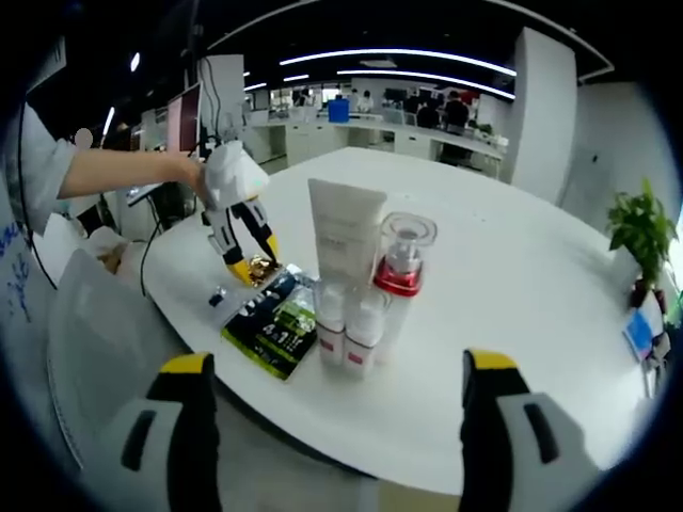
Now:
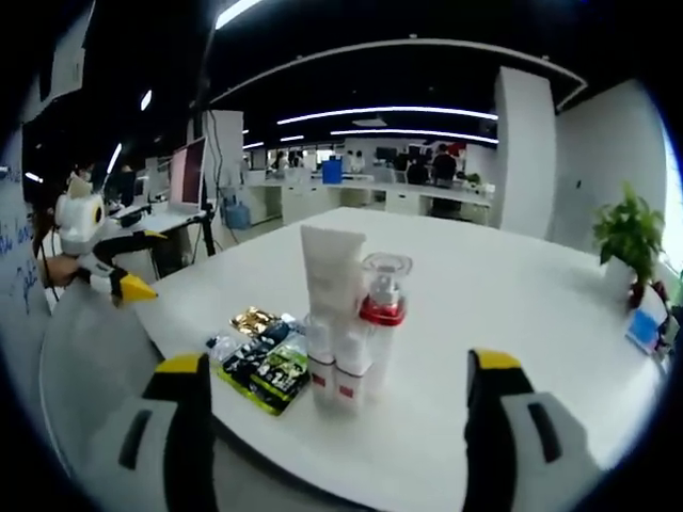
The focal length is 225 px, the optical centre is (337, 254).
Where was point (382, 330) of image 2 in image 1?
[398, 301]
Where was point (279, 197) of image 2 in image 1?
[283, 137]
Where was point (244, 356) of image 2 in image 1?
[249, 314]
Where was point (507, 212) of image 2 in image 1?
[518, 170]
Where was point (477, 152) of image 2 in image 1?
[491, 103]
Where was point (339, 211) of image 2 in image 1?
[347, 151]
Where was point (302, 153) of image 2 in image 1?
[307, 91]
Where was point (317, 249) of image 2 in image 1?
[330, 207]
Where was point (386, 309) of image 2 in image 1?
[404, 278]
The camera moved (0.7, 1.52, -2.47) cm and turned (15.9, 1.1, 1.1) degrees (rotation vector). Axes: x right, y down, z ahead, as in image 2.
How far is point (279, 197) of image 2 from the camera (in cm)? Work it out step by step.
In image 1: (283, 137)
Lens distortion: too large to triangulate
Estimated depth: about 393.9 cm
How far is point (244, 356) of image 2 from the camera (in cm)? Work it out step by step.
In image 1: (249, 314)
Lens distortion: too large to triangulate
Estimated depth: about 26.8 cm
